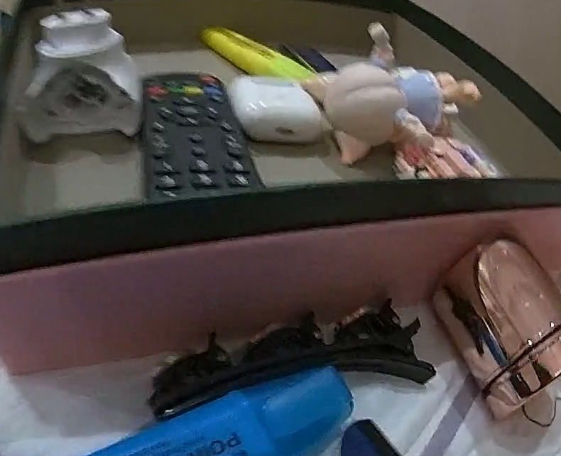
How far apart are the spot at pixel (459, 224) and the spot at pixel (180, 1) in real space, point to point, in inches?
9.1 inches.
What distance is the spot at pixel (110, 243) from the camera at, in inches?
3.5 inches.
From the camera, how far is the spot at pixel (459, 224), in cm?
13.2 centimetres.
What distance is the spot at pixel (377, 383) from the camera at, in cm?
13.4 centimetres.
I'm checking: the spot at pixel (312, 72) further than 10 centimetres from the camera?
Yes.
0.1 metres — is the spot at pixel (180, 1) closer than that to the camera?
No.
